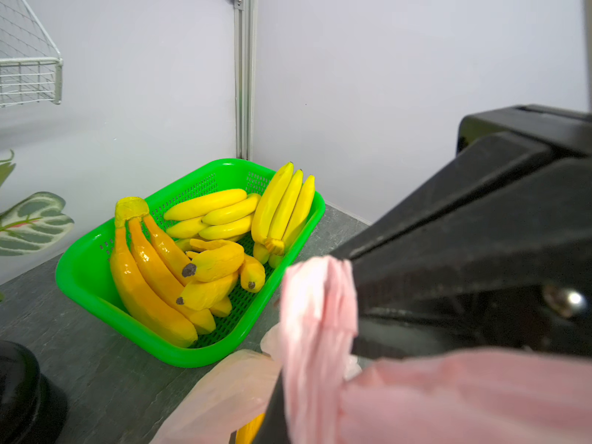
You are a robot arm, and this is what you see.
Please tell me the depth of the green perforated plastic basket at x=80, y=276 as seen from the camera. 0.330 meters.
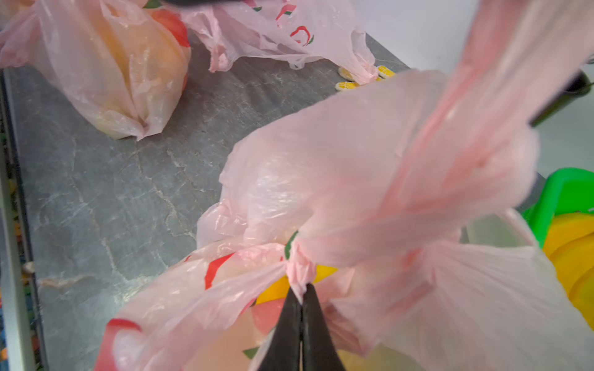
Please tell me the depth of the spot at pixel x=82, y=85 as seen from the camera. 0.238 meters.
